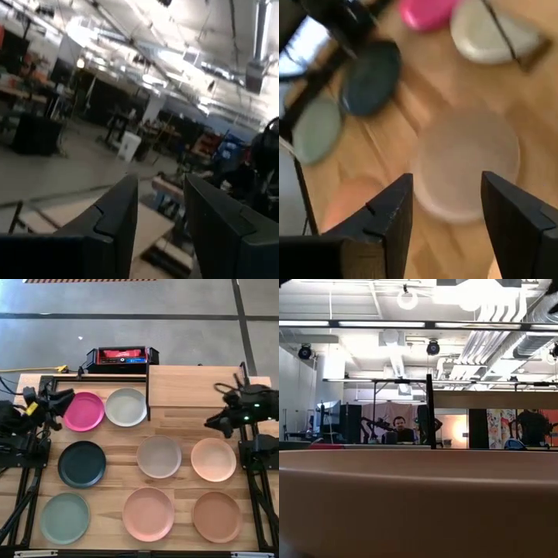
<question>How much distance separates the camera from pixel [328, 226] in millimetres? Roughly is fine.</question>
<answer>518</answer>
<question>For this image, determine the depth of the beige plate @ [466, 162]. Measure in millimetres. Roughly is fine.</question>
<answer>403</answer>
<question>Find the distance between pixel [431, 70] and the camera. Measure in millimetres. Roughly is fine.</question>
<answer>507</answer>
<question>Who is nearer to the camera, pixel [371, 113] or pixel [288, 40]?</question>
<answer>pixel [371, 113]</answer>
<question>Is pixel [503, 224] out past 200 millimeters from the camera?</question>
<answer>no</answer>
